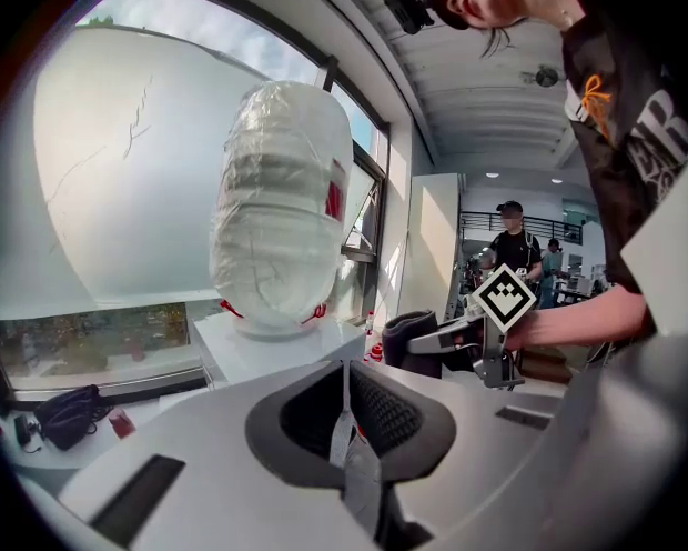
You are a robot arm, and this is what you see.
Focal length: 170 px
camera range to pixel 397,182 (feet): 5
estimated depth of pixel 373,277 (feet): 5
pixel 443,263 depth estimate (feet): 4
